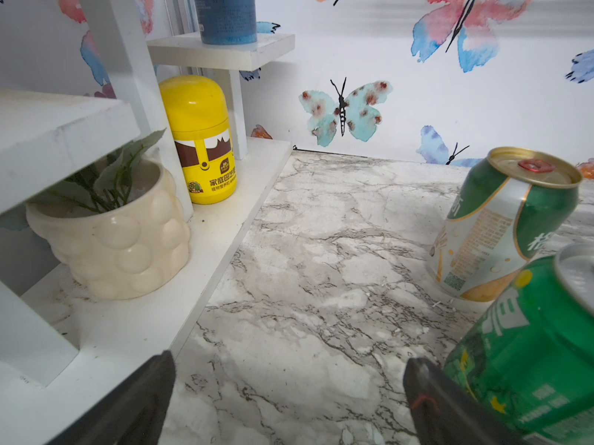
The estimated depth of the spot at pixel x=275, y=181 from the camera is 37 cm.
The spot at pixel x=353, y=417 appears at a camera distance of 16 cm.
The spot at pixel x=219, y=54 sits 25 cm from the camera.
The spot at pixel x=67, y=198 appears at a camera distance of 18 cm.
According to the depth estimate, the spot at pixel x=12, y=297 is 13 cm from the camera.
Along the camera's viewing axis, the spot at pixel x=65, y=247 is 16 cm out.
